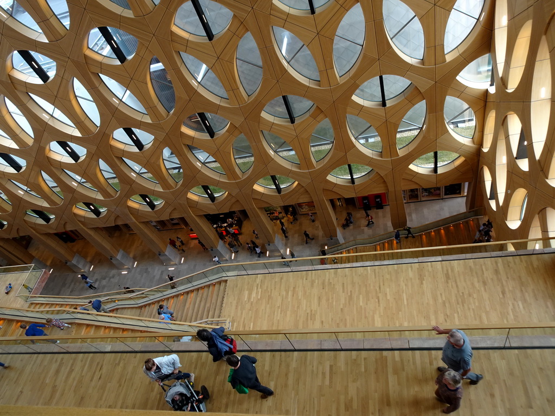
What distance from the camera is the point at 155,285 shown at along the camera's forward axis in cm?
2588

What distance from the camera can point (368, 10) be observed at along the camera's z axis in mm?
12844

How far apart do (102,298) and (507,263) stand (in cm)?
1962

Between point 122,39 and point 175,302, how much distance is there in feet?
39.8

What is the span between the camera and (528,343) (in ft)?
22.9

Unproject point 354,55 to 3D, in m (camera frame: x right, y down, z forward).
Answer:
(3.13, -6.22, 14.76)

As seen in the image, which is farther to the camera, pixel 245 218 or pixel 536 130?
pixel 245 218

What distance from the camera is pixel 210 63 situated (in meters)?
15.4

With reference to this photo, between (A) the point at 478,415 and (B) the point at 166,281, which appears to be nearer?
(A) the point at 478,415

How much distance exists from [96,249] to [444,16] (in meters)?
29.5

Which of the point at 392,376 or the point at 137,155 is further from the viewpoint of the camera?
the point at 137,155

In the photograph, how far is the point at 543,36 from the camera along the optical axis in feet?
31.7

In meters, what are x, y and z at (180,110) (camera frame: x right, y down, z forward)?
(-4.71, -4.73, 17.61)

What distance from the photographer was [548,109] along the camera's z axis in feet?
35.0

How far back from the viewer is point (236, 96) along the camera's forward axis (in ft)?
54.4

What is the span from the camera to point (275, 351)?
8.62 m

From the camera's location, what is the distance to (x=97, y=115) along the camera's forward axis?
1912cm

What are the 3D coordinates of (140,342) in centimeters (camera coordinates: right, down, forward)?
(-376, 367, 991)

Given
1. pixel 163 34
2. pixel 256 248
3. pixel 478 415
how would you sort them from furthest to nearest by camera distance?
pixel 256 248, pixel 163 34, pixel 478 415

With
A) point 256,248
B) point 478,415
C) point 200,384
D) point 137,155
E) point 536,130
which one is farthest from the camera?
point 256,248

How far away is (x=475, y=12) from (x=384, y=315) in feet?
37.3

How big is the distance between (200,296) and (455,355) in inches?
485

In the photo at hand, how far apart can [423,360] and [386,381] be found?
86cm
